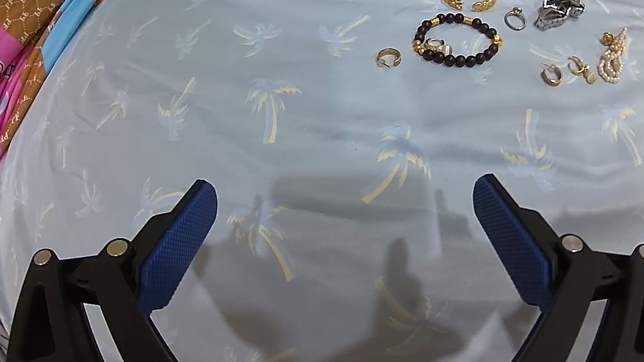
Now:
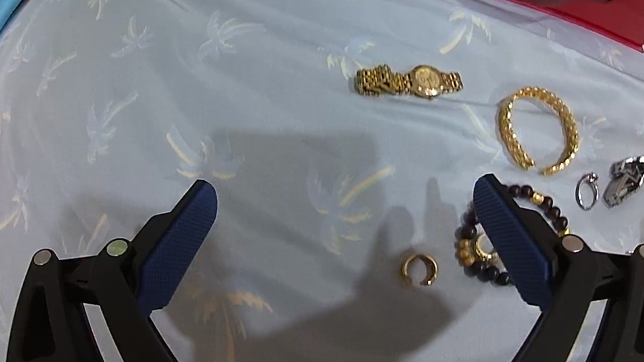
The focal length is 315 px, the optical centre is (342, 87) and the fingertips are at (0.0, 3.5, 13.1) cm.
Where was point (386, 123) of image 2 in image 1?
out of view
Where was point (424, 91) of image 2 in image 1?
out of view
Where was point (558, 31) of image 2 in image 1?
out of view
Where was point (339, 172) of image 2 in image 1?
[336, 22]
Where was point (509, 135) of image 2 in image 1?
out of view
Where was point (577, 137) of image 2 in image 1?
out of view
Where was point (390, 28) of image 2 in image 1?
out of view
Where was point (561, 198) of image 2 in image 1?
[491, 22]
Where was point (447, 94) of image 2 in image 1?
out of view
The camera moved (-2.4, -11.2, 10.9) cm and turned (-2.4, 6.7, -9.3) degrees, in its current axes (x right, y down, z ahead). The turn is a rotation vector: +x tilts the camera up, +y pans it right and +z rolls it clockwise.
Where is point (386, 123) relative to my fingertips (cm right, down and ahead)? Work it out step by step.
Same point in image 1: out of view, so can't triangulate
Depth by eye ≈ 17.2 cm
Right of the camera = (x − centre x) × depth / focal length = (386 − 342) × 17.2 / 315 = 2.4 cm
Down from the camera = (y − centre y) × depth / focal length = (123 − 87) × 17.2 / 315 = 2.0 cm
From the fingertips = (right, down, depth) − fingertips = (2.4, 2.0, 17.2) − (0.0, 3.5, 13.1) = (2.4, -1.5, 4.1) cm
If I closed now, would that point be between the fingertips? no
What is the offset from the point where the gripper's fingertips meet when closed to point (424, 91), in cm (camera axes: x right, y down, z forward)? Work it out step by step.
Same point in image 1: out of view, so can't triangulate
Depth by eye ≈ 18.2 cm
Right of the camera ≈ 4.9 cm
Down from the camera ≈ 0.3 cm
From the fingertips = (right, down, depth) − fingertips = (4.9, 0.3, 18.2) − (0.0, 3.5, 13.1) = (4.9, -3.2, 5.1) cm
If I closed now, would that point be between the fingertips? no
